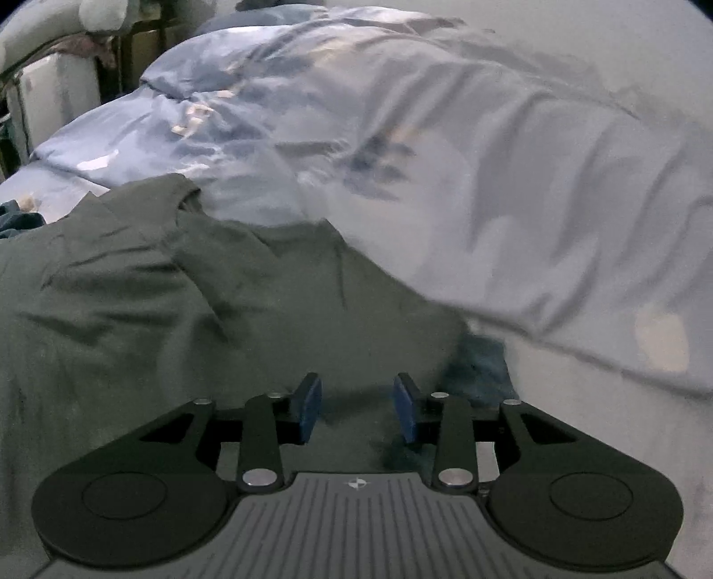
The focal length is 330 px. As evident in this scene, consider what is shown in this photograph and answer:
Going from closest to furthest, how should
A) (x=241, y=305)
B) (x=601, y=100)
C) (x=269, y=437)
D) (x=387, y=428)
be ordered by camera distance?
1. (x=269, y=437)
2. (x=387, y=428)
3. (x=241, y=305)
4. (x=601, y=100)

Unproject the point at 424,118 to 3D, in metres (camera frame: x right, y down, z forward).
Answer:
(0.098, -0.263, 0.423)

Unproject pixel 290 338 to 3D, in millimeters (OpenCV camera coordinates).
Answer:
(-43, 25, 216)

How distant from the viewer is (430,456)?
193 millimetres

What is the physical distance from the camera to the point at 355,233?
35.1cm

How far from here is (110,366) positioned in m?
0.159

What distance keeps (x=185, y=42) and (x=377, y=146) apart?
0.776m

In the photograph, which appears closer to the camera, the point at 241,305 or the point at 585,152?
the point at 241,305

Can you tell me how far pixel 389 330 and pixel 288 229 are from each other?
149 mm

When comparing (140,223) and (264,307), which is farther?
(140,223)

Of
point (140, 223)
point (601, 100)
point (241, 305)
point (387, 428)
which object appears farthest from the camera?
point (601, 100)

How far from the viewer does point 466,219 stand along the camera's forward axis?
37.5cm

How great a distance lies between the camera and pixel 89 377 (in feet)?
0.481

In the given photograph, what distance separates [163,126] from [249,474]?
672 millimetres

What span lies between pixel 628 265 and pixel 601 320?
0.362 feet

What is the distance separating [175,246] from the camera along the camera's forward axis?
24.7cm

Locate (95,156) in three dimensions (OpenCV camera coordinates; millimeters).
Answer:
(-528, -294, 471)

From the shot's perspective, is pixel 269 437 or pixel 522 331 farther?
pixel 522 331

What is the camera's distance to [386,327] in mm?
238

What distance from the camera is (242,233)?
0.288 m

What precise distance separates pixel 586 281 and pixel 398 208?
249mm

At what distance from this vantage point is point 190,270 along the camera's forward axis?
23.5cm

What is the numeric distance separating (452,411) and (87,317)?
0.739 feet
